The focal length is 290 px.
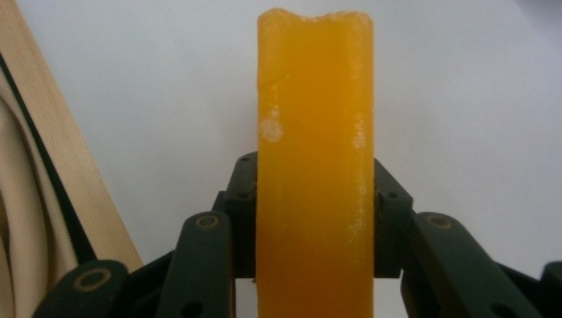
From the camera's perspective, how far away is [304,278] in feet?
0.246

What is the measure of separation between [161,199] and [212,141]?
42 mm

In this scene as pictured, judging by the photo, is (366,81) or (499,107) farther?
(499,107)

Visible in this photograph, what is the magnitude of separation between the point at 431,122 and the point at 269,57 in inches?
4.56

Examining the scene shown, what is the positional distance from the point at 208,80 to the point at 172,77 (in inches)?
0.79

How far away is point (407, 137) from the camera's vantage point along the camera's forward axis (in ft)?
0.506

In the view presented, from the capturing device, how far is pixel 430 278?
5.9cm

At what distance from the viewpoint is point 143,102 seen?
158 mm

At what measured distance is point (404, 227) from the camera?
7.6 centimetres

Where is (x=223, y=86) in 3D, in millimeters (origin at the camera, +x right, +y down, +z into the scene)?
(-31, -40, 158)

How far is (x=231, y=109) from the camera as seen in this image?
0.157 metres

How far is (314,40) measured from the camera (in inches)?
2.92

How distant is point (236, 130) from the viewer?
157 mm

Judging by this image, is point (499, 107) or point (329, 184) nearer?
point (329, 184)

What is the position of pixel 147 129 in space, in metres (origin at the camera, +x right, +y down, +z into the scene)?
(-0.073, -0.016, 0.157)

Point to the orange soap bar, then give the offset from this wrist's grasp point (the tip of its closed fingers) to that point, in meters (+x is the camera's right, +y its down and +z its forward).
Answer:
[316, 164], offset (0.000, -0.005, -0.038)

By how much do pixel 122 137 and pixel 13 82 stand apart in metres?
0.078

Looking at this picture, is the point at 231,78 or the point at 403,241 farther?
the point at 231,78
